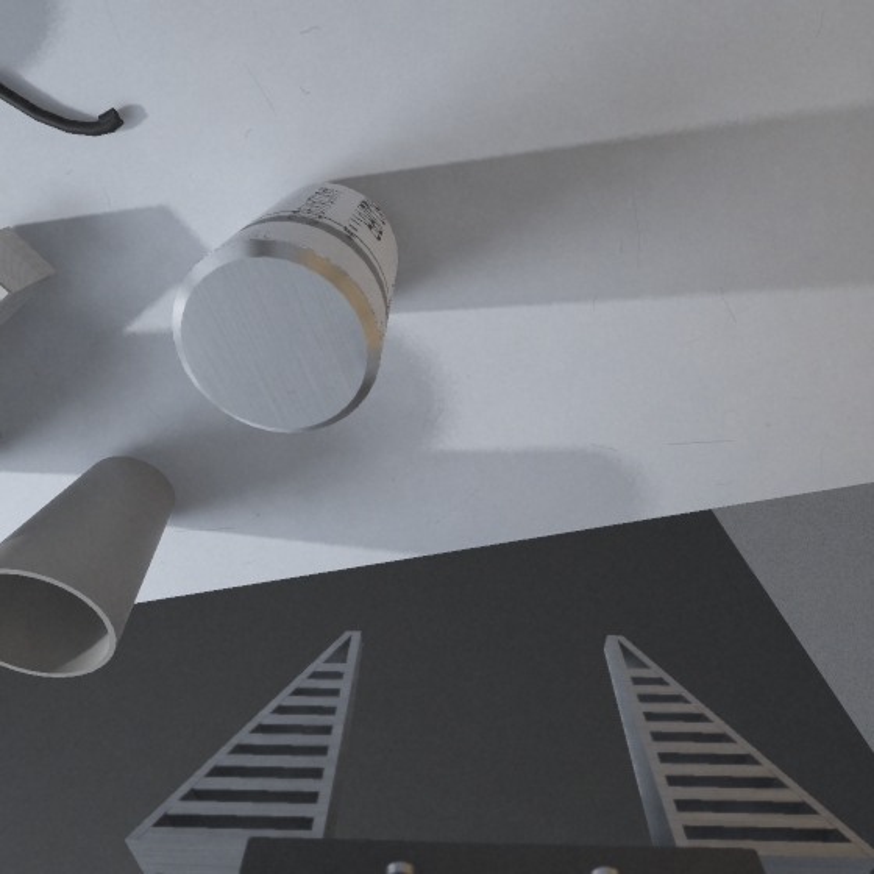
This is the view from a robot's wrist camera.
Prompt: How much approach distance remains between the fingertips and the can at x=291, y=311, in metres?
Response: Something like 0.07 m.

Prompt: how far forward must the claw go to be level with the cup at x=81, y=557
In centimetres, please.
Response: It's 10 cm.

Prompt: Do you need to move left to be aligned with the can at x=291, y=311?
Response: Yes

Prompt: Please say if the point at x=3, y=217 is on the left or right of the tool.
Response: It's left for the point at x=3, y=217.

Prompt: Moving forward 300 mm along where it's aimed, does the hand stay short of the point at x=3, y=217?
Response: No

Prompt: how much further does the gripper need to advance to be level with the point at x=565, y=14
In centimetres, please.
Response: 19 cm along the approach axis.

